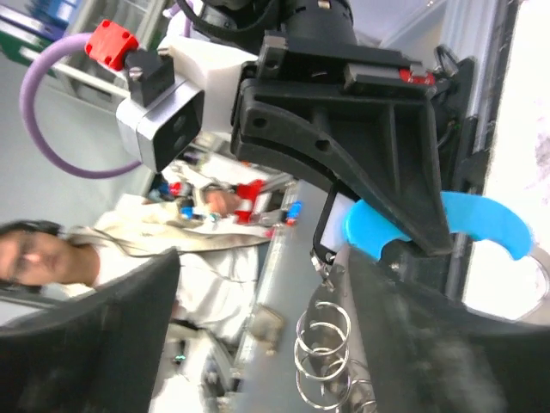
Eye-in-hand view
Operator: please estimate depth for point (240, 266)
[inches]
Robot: 43.6 inches
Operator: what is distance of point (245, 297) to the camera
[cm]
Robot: 107.1 centimeters
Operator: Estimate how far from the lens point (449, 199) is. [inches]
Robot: 7.2 inches
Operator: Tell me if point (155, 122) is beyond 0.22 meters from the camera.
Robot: nope
